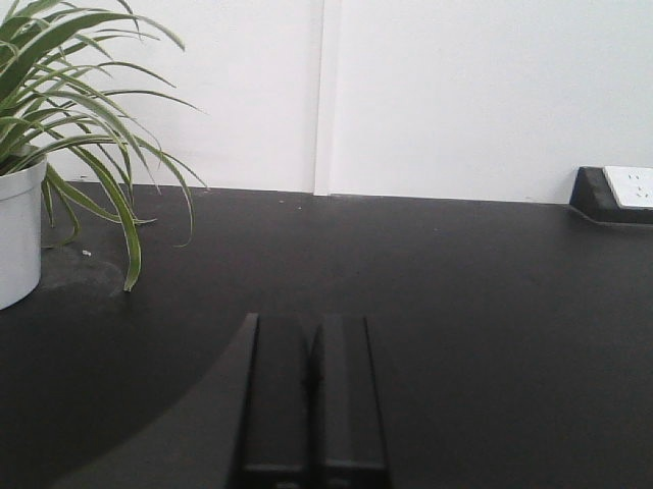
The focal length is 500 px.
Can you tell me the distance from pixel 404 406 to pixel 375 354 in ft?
0.048

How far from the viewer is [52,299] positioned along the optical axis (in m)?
0.489

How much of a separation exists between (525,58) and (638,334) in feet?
1.564

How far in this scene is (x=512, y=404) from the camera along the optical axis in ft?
1.245

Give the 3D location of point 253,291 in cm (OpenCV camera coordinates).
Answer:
(-6.4, 7.3, 52.6)

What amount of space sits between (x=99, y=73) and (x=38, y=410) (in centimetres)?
58.0

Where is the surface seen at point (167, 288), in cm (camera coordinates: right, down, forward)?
(-15.2, 6.9, 52.1)

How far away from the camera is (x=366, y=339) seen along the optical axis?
103 mm

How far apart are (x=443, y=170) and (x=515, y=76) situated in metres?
0.182

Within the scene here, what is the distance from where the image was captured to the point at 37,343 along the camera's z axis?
16.61 inches

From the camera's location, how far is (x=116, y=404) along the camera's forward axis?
1.179ft

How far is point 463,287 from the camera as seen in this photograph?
556 millimetres

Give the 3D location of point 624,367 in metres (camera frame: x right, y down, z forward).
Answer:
(0.263, 0.124, 0.430)

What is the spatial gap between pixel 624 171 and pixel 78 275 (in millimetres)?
826

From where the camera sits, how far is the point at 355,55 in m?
0.784

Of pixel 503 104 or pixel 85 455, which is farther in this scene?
pixel 503 104

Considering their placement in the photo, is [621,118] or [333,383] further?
[621,118]

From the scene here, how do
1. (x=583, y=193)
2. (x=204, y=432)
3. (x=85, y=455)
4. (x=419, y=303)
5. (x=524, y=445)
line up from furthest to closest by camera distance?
(x=583, y=193) > (x=419, y=303) > (x=524, y=445) > (x=85, y=455) > (x=204, y=432)

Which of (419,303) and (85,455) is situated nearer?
(85,455)

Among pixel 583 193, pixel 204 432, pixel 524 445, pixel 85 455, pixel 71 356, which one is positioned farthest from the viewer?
pixel 583 193

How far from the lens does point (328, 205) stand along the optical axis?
79.8 centimetres

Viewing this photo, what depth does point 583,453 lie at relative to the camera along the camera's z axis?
336 mm

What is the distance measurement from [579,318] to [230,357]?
19.70 inches
